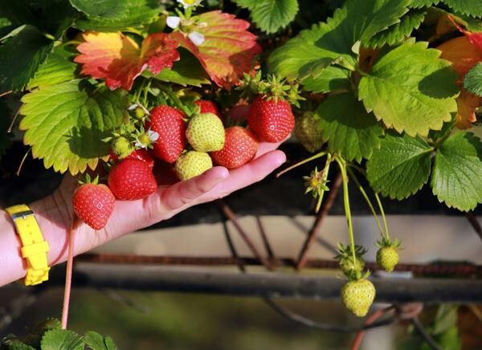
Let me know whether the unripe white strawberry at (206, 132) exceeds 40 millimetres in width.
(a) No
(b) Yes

(a) No

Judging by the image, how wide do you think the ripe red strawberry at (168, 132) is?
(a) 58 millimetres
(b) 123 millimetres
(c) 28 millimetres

(c) 28 millimetres

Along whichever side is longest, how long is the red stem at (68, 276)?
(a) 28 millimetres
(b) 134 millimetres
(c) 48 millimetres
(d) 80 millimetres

(d) 80 millimetres

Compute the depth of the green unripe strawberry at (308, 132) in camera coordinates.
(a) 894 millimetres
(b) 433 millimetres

(a) 894 millimetres

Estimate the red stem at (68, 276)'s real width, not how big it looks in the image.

5 millimetres

